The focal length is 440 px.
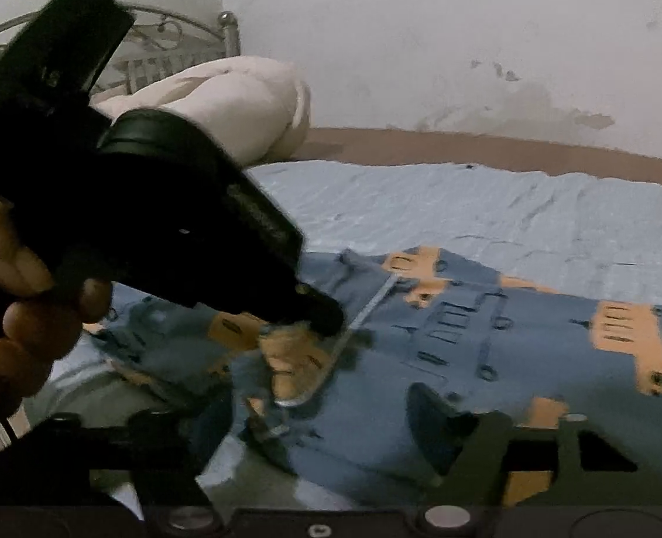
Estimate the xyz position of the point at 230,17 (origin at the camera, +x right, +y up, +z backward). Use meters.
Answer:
(-0.453, 1.168, -1.748)

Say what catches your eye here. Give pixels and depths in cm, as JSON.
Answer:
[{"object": "pants", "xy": [520, 351], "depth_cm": 20.1}, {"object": "stained white wall", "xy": [490, 0], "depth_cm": 116.9}, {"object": "rolled cream blanket", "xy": [221, 111], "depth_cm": 74.4}]

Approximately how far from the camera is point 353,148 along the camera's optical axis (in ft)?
3.946

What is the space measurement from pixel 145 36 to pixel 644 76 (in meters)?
1.791

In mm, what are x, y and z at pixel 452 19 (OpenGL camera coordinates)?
(414, 849, -1276)

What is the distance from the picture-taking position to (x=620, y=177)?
0.811 meters

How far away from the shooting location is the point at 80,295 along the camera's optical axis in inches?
5.50

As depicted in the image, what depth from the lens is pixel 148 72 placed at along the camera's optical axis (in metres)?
1.514

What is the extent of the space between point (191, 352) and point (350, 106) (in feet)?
5.194

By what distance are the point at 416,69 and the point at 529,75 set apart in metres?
0.408

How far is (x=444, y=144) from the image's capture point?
46.42 inches

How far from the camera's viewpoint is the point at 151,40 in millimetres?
1494

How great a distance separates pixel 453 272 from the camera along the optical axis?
306mm

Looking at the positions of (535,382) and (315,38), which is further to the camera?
(315,38)

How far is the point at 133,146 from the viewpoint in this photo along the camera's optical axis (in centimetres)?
12.0

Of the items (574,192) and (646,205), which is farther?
(574,192)

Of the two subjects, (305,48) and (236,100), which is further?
(305,48)

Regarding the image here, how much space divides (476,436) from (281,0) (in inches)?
76.55
